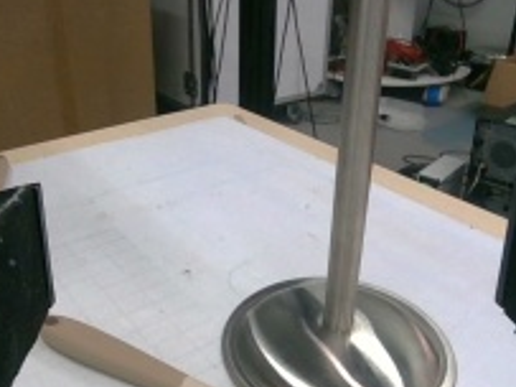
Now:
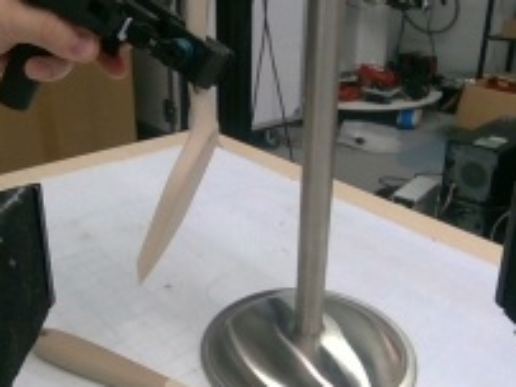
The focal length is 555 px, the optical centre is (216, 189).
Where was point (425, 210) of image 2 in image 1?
[451, 190]
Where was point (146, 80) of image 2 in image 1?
[166, 51]
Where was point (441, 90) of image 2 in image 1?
[469, 66]
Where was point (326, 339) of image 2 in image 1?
[357, 336]
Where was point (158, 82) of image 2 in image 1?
[179, 54]
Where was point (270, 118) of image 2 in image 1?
[293, 92]
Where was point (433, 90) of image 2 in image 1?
[461, 66]
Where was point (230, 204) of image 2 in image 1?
[253, 185]
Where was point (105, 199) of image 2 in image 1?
[122, 177]
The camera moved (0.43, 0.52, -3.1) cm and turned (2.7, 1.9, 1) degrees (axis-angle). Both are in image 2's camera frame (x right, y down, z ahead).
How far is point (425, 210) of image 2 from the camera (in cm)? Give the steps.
Same point in image 1: (451, 190)
Lens distortion: small
Without the rotation = (451, 190) rotated by (-2.7, -1.9, -1) degrees = (430, 212)
Parallax in x = 430 - 425 = 5 px, too small to triangulate
Depth by eye ≈ 180.9 cm
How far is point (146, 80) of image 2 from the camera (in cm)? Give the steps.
Same point in image 1: (166, 51)
Lens distortion: small
Without the rotation = (166, 51) rotated by (-2.7, -1.9, -1) degrees = (146, 79)
Parallax in y = 79 - 80 = -1 px, too small to triangulate
Depth by eye ≈ 252.6 cm
